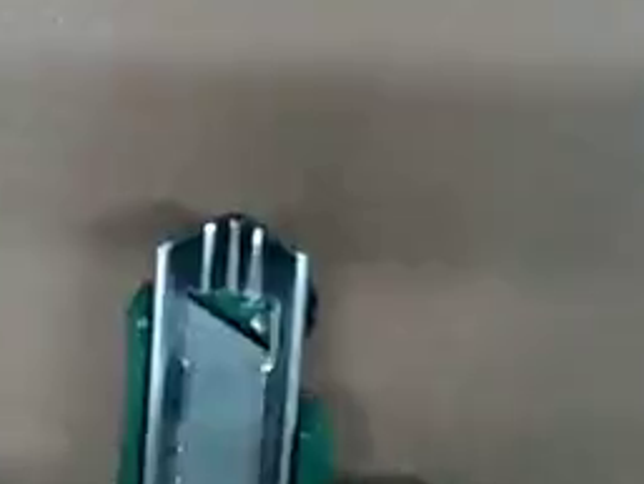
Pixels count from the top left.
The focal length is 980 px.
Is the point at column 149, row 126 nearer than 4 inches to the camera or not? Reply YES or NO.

NO.

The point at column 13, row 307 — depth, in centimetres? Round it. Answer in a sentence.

In camera coordinates, the point at column 13, row 307 has a depth of 14 centimetres.

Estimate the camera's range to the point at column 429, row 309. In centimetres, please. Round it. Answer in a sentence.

The point at column 429, row 309 sits 15 centimetres from the camera.

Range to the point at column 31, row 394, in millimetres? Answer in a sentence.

The z-distance from the camera to the point at column 31, row 394 is 146 millimetres.

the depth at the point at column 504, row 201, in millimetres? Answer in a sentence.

In camera coordinates, the point at column 504, row 201 has a depth of 149 millimetres.

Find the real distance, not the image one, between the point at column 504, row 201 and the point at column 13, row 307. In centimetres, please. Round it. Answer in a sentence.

The straight-line distance between the point at column 504, row 201 and the point at column 13, row 307 is 8 centimetres.

